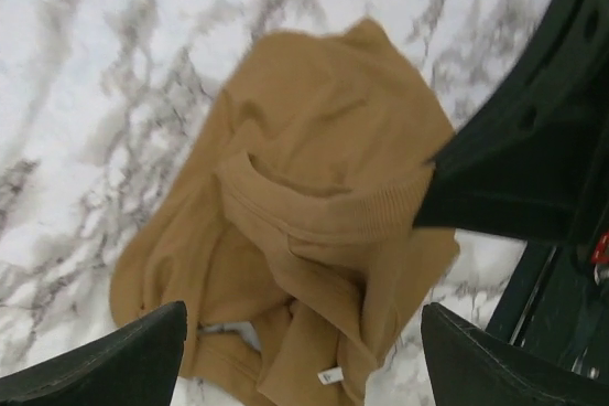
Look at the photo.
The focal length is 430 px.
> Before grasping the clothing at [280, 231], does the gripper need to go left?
Yes
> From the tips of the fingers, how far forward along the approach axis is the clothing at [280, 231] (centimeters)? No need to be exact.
9 cm
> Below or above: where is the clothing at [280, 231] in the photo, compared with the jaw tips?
Above
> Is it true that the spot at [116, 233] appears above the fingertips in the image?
Yes
